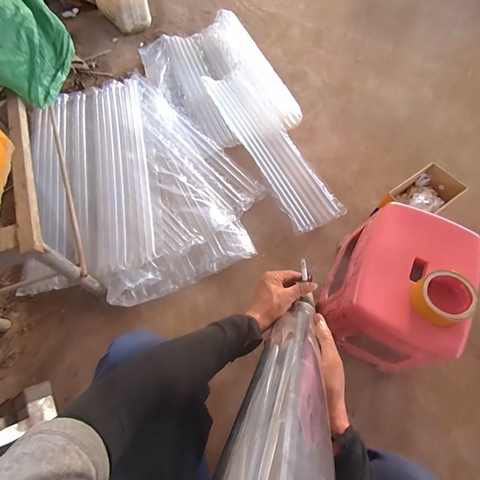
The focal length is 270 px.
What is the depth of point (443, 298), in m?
0.481
